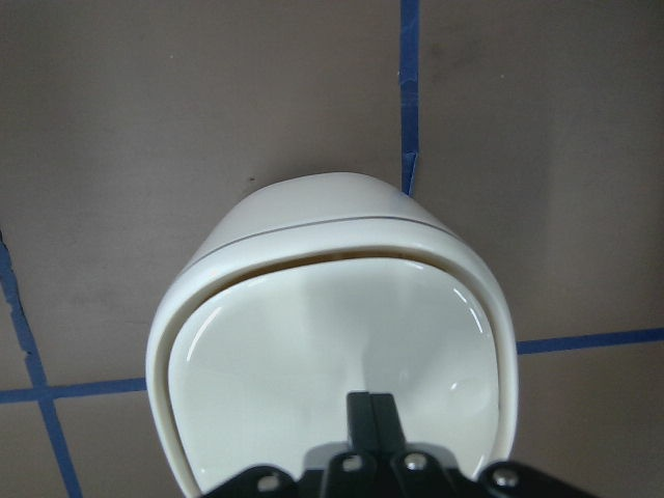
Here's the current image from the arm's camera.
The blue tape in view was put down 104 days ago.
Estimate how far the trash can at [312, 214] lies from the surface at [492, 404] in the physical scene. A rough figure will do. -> around 0.09 metres
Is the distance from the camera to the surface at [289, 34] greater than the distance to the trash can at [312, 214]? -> yes
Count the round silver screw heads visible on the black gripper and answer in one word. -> Four
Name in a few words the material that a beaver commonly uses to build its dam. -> Branches and mud
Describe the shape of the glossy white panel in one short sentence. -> It is a broad, rounded shape with curved corners.
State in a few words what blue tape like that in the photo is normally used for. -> Masking or marking surfaces
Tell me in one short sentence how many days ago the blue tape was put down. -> The blue tape was put down 104 days ago.
